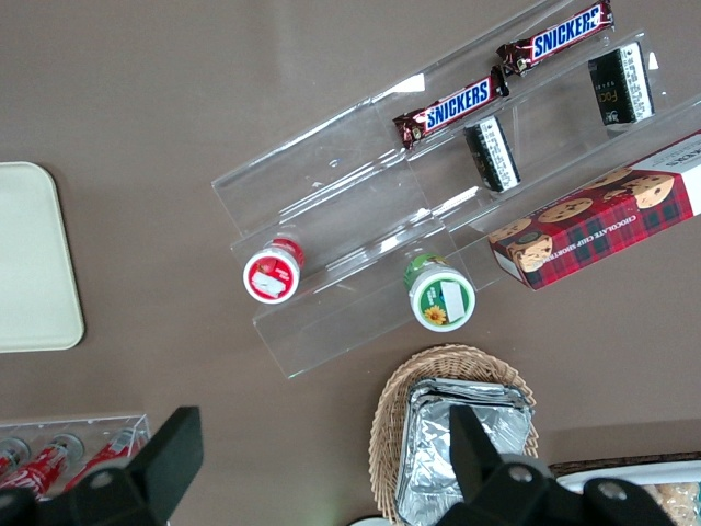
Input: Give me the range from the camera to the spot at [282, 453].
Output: about 66 centimetres
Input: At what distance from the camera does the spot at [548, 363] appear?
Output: about 64 centimetres
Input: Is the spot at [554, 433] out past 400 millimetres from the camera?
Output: yes
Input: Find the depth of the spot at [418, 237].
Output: about 49 centimetres
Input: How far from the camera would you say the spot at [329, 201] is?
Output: about 57 centimetres
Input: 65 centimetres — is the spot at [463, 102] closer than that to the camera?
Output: yes
